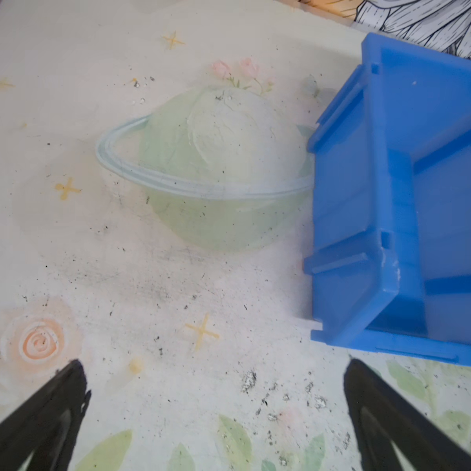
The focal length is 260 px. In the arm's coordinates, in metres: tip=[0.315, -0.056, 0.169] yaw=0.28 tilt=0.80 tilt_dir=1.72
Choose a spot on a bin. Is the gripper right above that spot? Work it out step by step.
Bin: at (358, 204)
Going straight down, the gripper lands at: (191, 345)
Offset right in the image ≈ 0.123 m
Offset up in the image ≈ 0.100 m
Image right, in the arm's axes = (cos(yaw), sin(yaw)) = (cos(0.28), sin(0.28)) = (0.961, 0.276)
Image up, in the arm's axes = (-sin(yaw), cos(yaw)) = (-0.276, 0.961)
Move = offset right · image right + offset up · image up = 0.123 · (0.961, 0.276) + 0.100 · (-0.276, 0.961) = (0.091, 0.130) m
Target = tip + move = (0.315, -0.056) + (0.091, 0.130) = (0.406, 0.074) m
Length of the move = √(0.091² + 0.130²) = 0.159 m
Lined up (within 0.02 m)? 0.159 ≥ 0.02, so no
